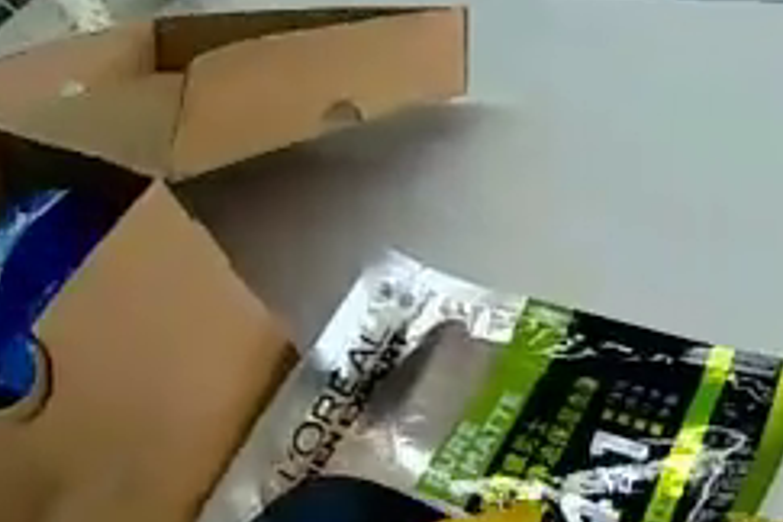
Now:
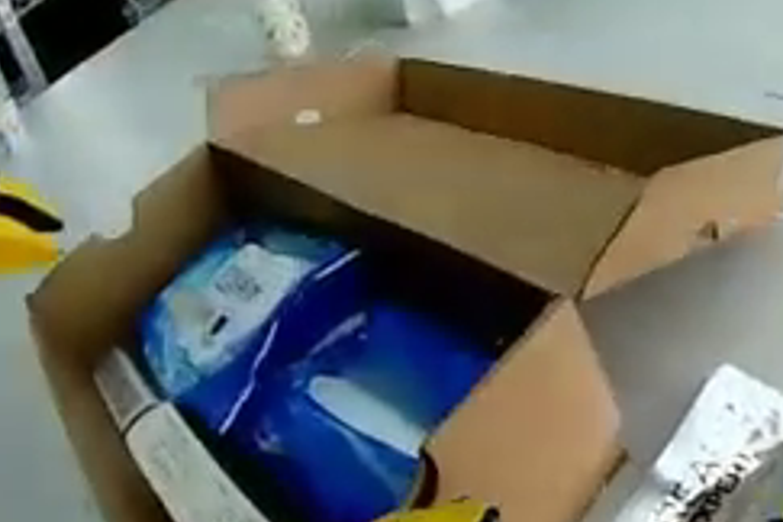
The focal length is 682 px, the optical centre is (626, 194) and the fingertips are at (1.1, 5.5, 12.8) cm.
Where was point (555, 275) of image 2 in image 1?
[153, 161]
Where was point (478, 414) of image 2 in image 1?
[82, 302]
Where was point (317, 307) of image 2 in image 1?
[39, 247]
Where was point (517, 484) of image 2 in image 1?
[161, 383]
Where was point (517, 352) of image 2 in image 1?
[113, 238]
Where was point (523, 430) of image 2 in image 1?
[152, 324]
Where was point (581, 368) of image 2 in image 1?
[195, 255]
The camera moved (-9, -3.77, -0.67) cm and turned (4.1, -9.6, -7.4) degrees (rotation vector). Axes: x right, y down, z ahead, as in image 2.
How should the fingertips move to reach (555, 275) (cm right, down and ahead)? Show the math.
Match in image 1: (153, 161)
Lens distortion: too large to triangulate
Estimated depth: about 20.6 cm
Right of the camera = (x - centre x) * depth / focal length = (555 - 626) * 20.6 / 682 = -2.1 cm
Down from the camera = (y - centre y) * depth / focal length = (275 - 194) * 20.6 / 682 = 2.4 cm
Offset = (right, down, depth) - fingertips = (-2.1, 2.4, 20.6) - (1.1, 5.5, 12.8) = (-3.2, -3.1, 7.8) cm
If I closed now, would that point be between the fingertips? no
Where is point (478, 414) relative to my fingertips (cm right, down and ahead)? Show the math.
Match in image 1: (82, 302)
Lens distortion: too large to triangulate
Estimated depth: about 17.2 cm
Right of the camera: about -3.9 cm
Down from the camera: about 5.8 cm
Offset = (right, down, depth) - fingertips = (-3.9, 5.8, 17.2) - (1.1, 5.5, 12.8) = (-5.0, 0.3, 4.4) cm
If I closed now, would that point be between the fingertips? no
